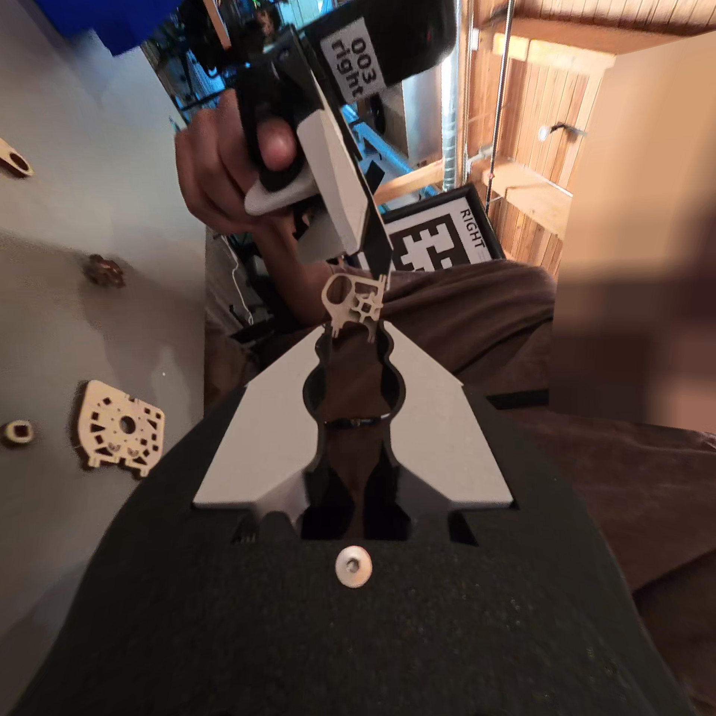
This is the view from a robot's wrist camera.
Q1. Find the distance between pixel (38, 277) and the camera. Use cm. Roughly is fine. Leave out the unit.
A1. 14

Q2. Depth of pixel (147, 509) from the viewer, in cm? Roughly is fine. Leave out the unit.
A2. 6

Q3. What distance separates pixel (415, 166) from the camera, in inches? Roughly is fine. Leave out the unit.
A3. 168

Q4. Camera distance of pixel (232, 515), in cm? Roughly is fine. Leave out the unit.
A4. 6

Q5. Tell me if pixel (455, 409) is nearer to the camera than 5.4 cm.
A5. no

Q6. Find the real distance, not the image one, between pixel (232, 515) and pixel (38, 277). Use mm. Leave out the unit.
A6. 159

